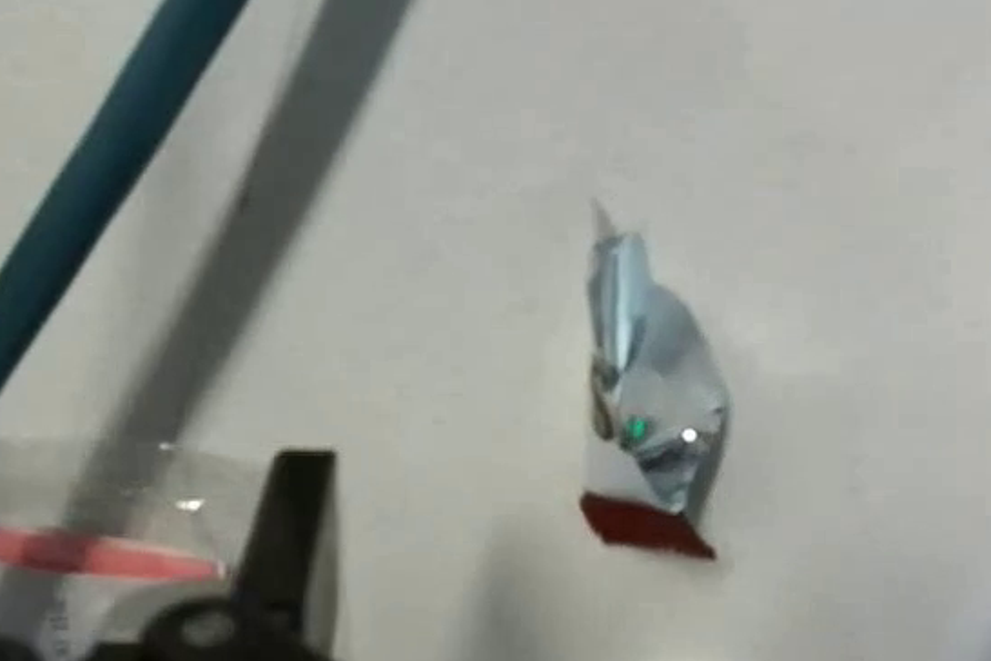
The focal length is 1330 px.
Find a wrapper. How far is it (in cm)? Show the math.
Pixel: (661, 402)
Edge pixels: (588, 380), (724, 384)
Size in the image = √((724 − 588)² + (384 − 380)²) = 136 px
True size ≈ 2.1 cm
Depth = focal length × true size ÷ size in the image = 1330 × 2.1 ÷ 136 = 20.5 cm
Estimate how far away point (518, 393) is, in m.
0.201
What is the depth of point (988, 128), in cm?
18.0
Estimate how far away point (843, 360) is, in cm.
19.8
